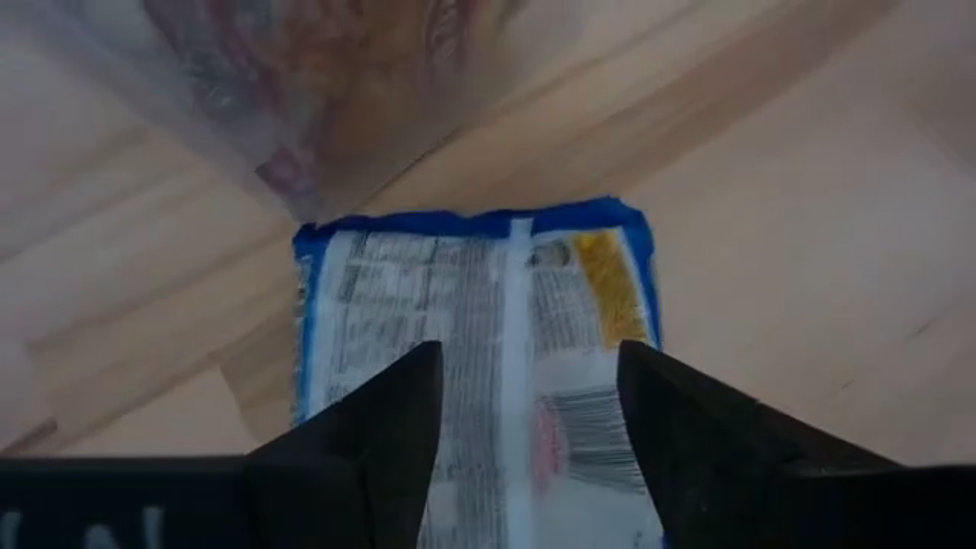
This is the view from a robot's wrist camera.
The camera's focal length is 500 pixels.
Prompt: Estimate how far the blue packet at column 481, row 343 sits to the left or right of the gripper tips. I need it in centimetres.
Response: Left: 1.3 centimetres

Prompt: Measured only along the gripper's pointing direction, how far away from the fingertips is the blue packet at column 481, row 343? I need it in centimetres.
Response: 2.7 centimetres

